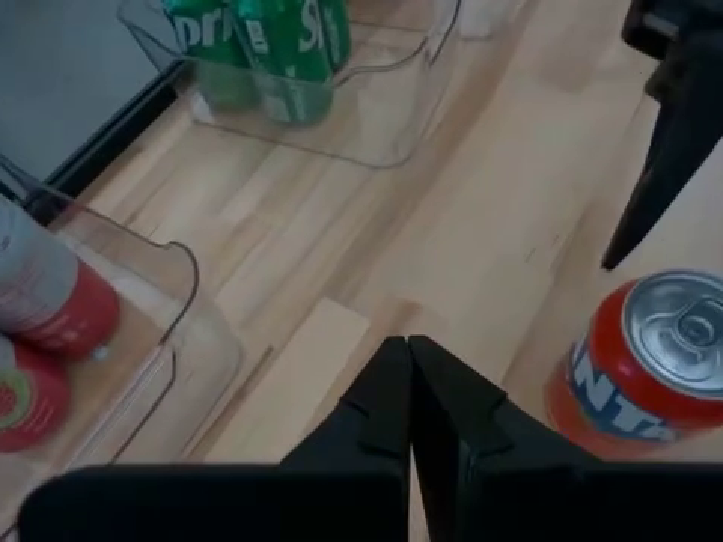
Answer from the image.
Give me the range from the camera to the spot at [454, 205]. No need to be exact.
38 cm
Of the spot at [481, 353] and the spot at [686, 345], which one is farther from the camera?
the spot at [481, 353]
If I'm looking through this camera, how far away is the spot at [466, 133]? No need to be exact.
42 cm
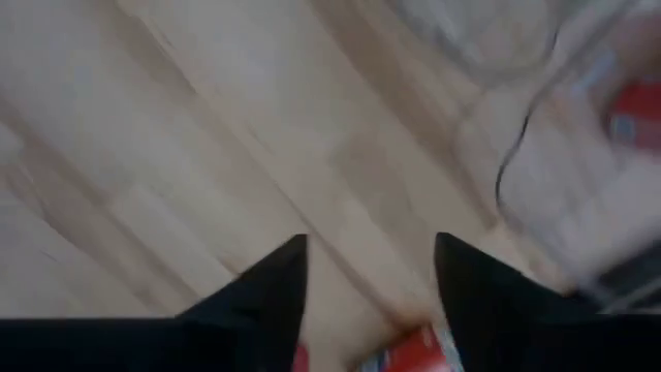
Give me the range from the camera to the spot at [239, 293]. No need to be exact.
7 cm
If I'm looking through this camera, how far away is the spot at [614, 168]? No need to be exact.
30 cm
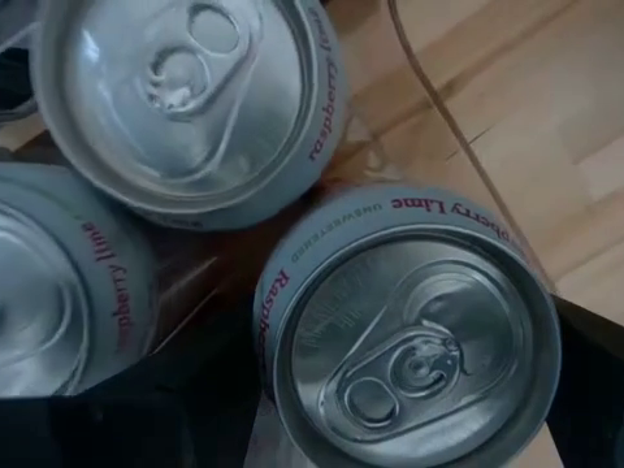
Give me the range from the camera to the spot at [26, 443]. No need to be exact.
4 cm
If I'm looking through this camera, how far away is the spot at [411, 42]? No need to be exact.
20 cm
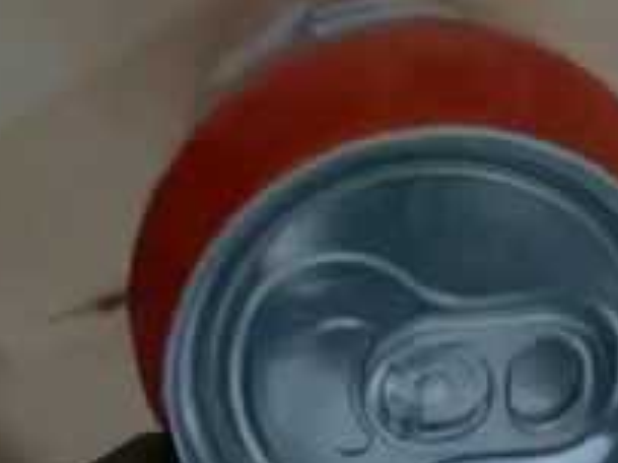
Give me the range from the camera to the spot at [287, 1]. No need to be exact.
21 cm
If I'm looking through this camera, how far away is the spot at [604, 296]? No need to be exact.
10 cm
